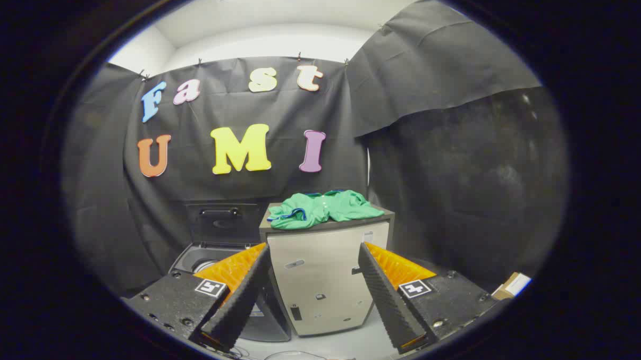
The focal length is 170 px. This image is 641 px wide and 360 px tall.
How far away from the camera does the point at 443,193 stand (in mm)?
566

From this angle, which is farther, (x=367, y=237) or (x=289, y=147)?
(x=289, y=147)

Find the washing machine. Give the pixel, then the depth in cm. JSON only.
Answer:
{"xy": [207, 259], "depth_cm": 57.1}

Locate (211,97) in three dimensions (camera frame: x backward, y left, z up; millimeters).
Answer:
(-823, 712, 618)

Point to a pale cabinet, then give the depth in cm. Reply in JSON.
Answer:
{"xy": [321, 283], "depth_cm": 42.6}

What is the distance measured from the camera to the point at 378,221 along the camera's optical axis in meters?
0.455

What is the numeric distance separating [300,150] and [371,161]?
455mm

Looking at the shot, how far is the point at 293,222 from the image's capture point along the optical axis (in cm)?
41.1

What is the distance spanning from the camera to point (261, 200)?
987 mm

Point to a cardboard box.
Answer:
[511,285]

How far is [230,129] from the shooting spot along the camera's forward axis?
890mm

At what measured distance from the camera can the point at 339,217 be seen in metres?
0.442

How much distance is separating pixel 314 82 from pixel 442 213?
3.907 feet

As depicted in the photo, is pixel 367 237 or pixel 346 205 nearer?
pixel 367 237

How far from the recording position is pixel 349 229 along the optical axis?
0.432m

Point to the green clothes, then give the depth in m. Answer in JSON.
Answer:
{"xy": [324, 207], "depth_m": 0.500}

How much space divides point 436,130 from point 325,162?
694 mm

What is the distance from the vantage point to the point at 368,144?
1.059m

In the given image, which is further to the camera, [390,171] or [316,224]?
[390,171]

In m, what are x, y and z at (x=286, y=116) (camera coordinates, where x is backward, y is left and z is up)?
(-0.983, 0.212, 0.453)

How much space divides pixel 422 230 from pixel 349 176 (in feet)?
1.946
